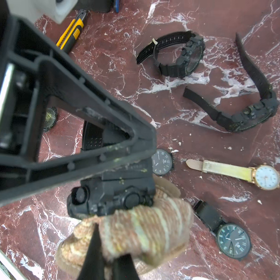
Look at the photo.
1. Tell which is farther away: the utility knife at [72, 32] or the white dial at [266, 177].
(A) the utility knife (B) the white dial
A
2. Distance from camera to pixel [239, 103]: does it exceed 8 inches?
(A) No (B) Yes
B
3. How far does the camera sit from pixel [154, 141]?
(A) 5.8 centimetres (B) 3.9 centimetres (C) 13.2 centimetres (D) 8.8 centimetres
D
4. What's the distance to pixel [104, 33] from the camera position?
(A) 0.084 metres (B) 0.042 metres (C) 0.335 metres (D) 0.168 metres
C
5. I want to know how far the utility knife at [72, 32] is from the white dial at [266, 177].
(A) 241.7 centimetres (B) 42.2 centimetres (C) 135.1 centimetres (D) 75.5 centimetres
B
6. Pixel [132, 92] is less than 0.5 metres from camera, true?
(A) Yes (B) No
A
